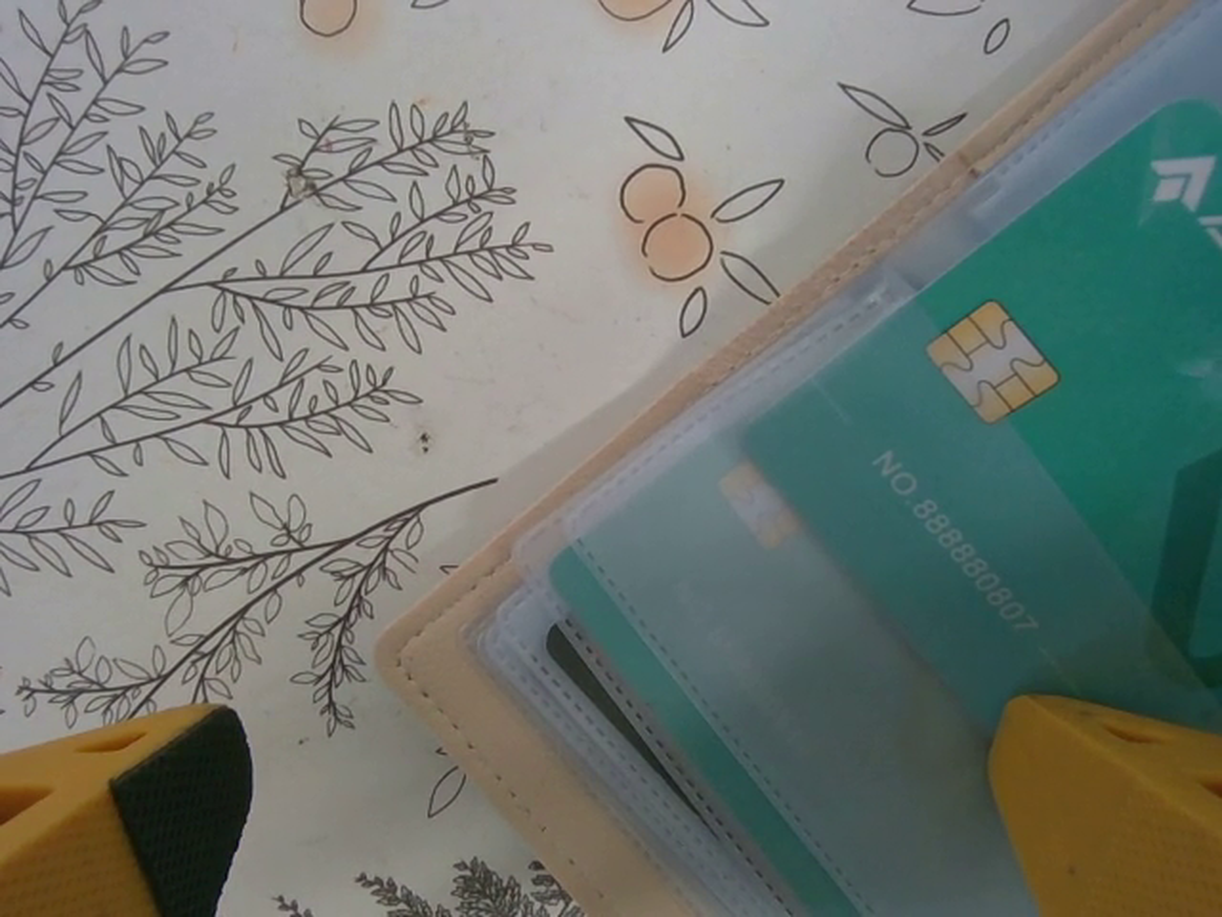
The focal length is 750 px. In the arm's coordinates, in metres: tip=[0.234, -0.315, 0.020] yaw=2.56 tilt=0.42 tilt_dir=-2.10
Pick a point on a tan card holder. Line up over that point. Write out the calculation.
Tan card holder: pixel (501, 713)
Going straight down, the gripper lands at: (619, 724)
Gap right in the picture ~ -0.017 m
Gap up in the picture ~ -0.002 m
Picture right, in the arm's axes = (cos(yaw), sin(yaw)) = (cos(2.56), sin(2.56)) = (-0.836, 0.549)
Picture up, in the arm's axes = (-sin(yaw), cos(yaw)) = (-0.549, -0.836)
Move = gap right * picture right + gap up * picture up = -0.017 * (-0.836, 0.549) + (-0.002) * (-0.549, -0.836) = (0.015, -0.008) m
Goal = tip + move = (0.234, -0.315) + (0.015, -0.008) = (0.249, -0.323) m
Length of the move = sqrt(0.015**2 + (-0.008)**2) = 0.017 m
Lined up to begin with (within 0.02 m)? 0.017 < 0.02, so yes
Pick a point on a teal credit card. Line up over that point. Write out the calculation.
Teal credit card: pixel (1079, 409)
Going straight down, the gripper lands at: (619, 724)
Gap right in the picture ~ 0.052 m
Gap up in the picture ~ 0.039 m
Picture right, in the arm's axes = (cos(yaw), sin(yaw)) = (cos(2.56), sin(2.56)) = (-0.836, 0.549)
Picture up, in the arm's axes = (-sin(yaw), cos(yaw)) = (-0.549, -0.836)
Move = gap right * picture right + gap up * picture up = 0.052 * (-0.836, 0.549) + 0.039 * (-0.549, -0.836) = (-0.065, -0.004) m
Goal = tip + move = (0.234, -0.315) + (-0.065, -0.004) = (0.169, -0.319) m
Length of the move = sqrt((-0.065)**2 + (-0.004)**2) = 0.065 m
Lined up to begin with (within 0.02 m)? 0.065 >= 0.02, so no
